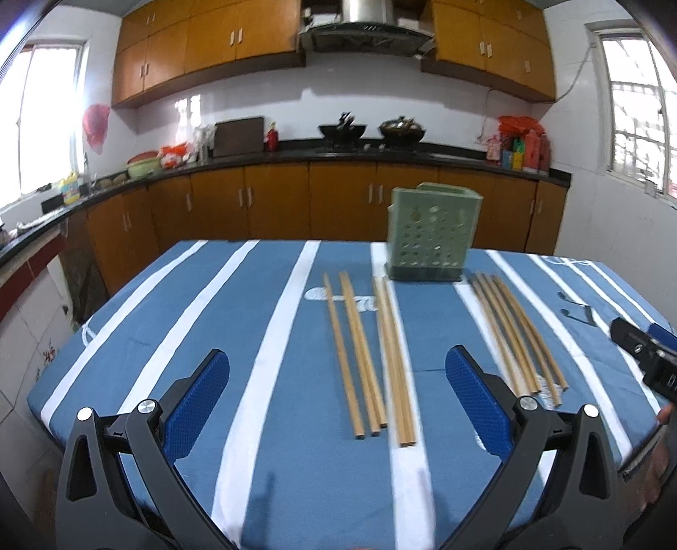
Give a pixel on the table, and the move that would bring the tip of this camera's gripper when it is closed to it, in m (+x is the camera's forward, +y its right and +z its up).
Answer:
(178, 322), offset (0.170, -0.214, -0.029)

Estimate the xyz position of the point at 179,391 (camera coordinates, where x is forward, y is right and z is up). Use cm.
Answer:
(7.3, -5.5, -4.1)

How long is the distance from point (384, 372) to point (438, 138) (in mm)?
2079

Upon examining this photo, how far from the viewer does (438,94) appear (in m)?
1.59

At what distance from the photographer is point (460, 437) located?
0.566ft

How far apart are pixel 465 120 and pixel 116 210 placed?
8.503ft

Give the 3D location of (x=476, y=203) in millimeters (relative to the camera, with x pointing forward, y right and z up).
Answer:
(335, 203, 105)

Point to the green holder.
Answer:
(432, 233)

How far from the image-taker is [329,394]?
0.727 feet

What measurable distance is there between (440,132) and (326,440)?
7.153 ft

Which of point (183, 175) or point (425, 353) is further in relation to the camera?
point (183, 175)

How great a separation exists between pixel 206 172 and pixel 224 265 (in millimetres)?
1251

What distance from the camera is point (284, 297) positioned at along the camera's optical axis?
0.36 m

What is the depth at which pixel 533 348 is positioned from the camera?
9.84 inches

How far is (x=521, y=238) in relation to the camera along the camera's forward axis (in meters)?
1.56

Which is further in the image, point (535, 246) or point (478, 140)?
point (478, 140)

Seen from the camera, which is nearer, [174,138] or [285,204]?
[285,204]

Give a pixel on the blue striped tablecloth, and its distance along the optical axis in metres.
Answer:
(262, 381), 0.232 metres

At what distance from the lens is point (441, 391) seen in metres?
0.22

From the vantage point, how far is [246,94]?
1610 millimetres
